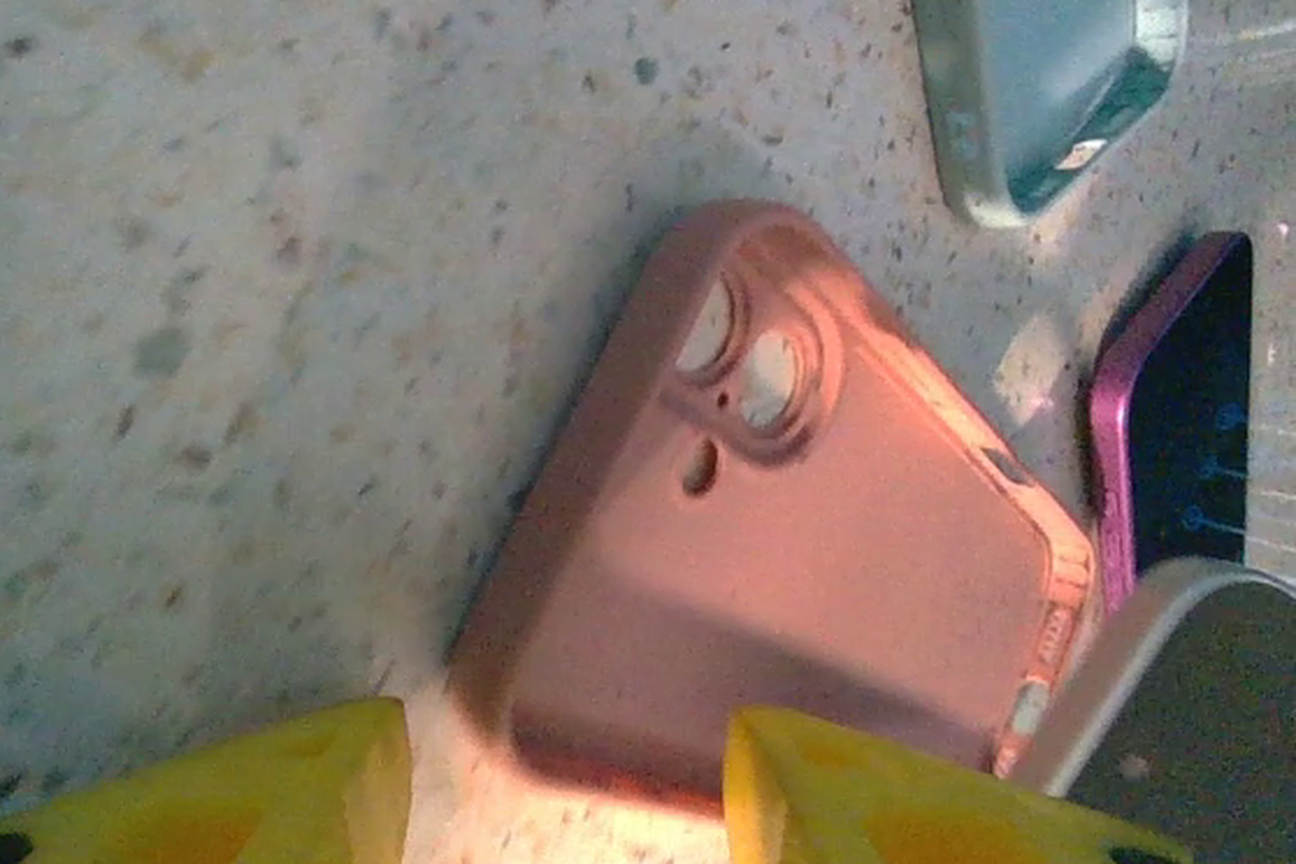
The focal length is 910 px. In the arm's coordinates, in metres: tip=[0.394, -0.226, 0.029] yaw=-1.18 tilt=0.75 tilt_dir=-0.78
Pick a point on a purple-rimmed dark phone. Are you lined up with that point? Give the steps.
Purple-rimmed dark phone: at (1181, 409)
Spot straight below the gripper: (502, 710)
Error right in the picture ≈ 0.186 m
Error up in the picture ≈ 0.013 m
Picture right, in the arm's axes = (cos(yaw), sin(yaw)) = (cos(-1.18), sin(-1.18)) = (0.381, -0.925)
Picture up, in the arm's axes = (-sin(yaw), cos(yaw)) = (0.925, 0.381)
Move = error right × picture right + error up × picture up = 0.186 × (0.381, -0.925) + 0.013 × (0.925, 0.381) = (0.083, -0.167) m
Goal = tip + move = (0.394, -0.226) + (0.083, -0.167) = (0.477, -0.393) m
Length of the move = √(0.083² + (-0.167)²) = 0.186 m
Lined up (within 0.02 m)? 0.186 ≥ 0.02, so no
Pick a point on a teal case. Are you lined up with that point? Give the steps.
Teal case: at (1053, 26)
Spot straight below the gripper: (502, 710)
Error right in the picture ≈ 0.120 m
Error up in the picture ≈ 0.088 m
Picture right, in the arm's axes = (cos(yaw), sin(yaw)) = (cos(-1.18), sin(-1.18)) = (0.381, -0.925)
Picture up, in the arm's axes = (-sin(yaw), cos(yaw)) = (0.925, 0.381)
Move = error right × picture right + error up × picture up = 0.120 × (0.381, -0.925) + 0.088 × (0.925, 0.381) = (0.127, -0.077) m
Goal = tip + move = (0.394, -0.226) + (0.127, -0.077) = (0.521, -0.303) m
Length of the move = √(0.127² + (-0.077)²) = 0.149 m
Lined up (within 0.02 m)? 0.149 ≥ 0.02, so no
